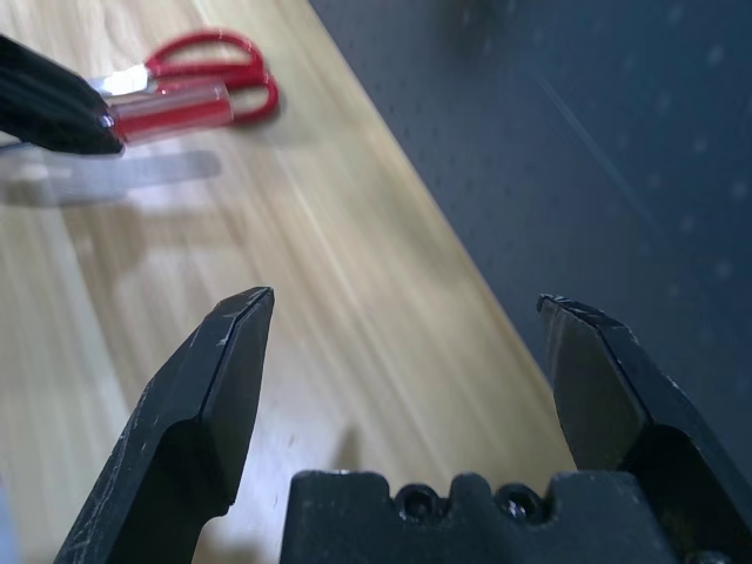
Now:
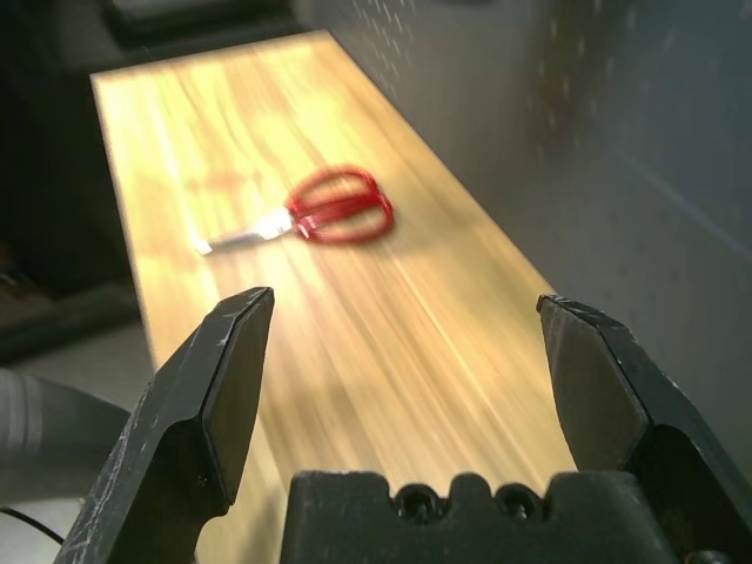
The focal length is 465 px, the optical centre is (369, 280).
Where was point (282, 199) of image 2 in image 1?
[142, 55]
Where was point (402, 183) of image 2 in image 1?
[291, 65]
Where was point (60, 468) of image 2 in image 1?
out of view
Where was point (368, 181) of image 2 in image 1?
[252, 54]
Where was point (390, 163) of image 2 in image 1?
[280, 39]
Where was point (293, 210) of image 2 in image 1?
[155, 72]
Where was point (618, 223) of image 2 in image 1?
[513, 143]
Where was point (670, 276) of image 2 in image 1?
[551, 202]
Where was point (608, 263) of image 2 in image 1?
[495, 184]
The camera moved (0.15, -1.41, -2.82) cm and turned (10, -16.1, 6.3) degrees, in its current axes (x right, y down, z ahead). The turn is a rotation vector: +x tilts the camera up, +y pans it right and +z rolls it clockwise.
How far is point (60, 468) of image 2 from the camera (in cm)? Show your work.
In image 1: out of view, so can't triangulate
Depth by eye ≈ 36.5 cm
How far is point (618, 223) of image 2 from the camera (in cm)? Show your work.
In image 1: (513, 143)
Lens distortion: small
With the camera's turn undone = (513, 143) rotated by (-10, 16.1, -6.3) degrees = (650, 192)
Disparity in x = 650 - 618 = 32 px
Pixels from centre = 650 - 369 = 281 px
Depth = (focal length * move right - pixels from centre * move ahead) / disparity = (465 * 0.15 - 281 * (-2.82)) / 32 = (69.75 - (-792.42)) / 32 = 862.17 / 32 = 26.9 cm
